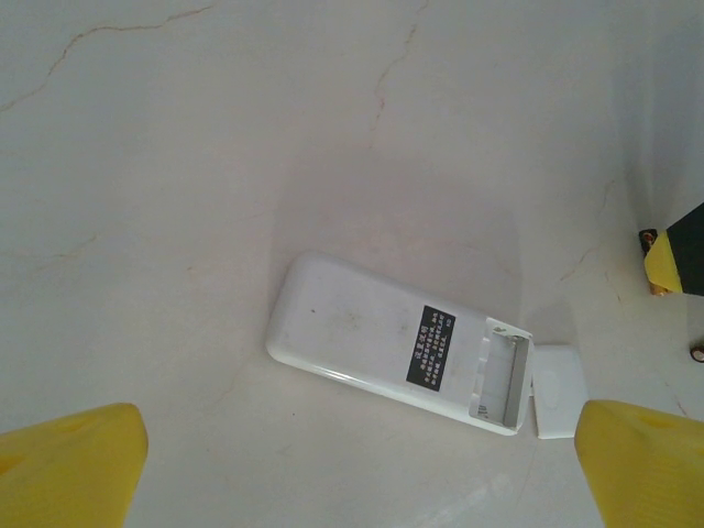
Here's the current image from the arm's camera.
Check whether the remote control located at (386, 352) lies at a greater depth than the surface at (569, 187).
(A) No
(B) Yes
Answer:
A
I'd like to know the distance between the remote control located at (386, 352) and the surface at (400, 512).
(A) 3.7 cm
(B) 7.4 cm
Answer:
B
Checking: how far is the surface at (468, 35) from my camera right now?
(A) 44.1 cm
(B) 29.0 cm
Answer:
B
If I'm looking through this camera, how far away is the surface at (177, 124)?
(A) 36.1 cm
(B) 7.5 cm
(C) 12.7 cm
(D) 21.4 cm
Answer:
D
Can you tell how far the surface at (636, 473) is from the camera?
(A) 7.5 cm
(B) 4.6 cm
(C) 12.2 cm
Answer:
A
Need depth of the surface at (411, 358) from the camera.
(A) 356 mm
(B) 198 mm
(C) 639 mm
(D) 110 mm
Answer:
B
